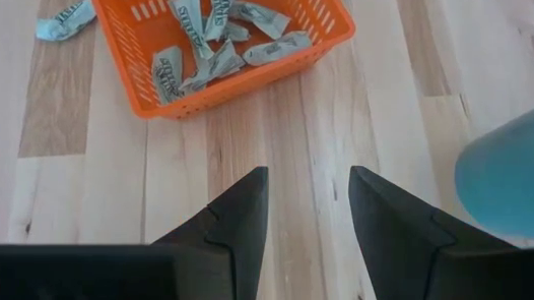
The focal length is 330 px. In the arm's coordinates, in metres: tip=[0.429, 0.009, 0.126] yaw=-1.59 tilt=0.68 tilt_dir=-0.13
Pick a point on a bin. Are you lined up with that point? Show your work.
Bin: pixel (219, 23)
Spot straight below the gripper: (276, 206)
Gap right in the image ~ -0.047 m
Gap up in the image ~ 0.132 m
Image right, in the arm's axes = (cos(yaw), sin(yaw)) = (cos(-1.59), sin(-1.59)) = (-0.019, -1.000)
Image up, in the arm's axes = (-sin(yaw), cos(yaw)) = (1.000, -0.019)
Move = gap right * image right + gap up * image up = -0.047 * (-0.019, -1.000) + 0.132 * (1.000, -0.019) = (0.133, 0.044) m
Goal = tip + move = (0.429, 0.009) + (0.133, 0.044) = (0.562, 0.053) m
Length of the move = sqrt(0.133**2 + 0.044**2) = 0.140 m
Lined up (within 0.02 m)? 0.140 >= 0.02, so no
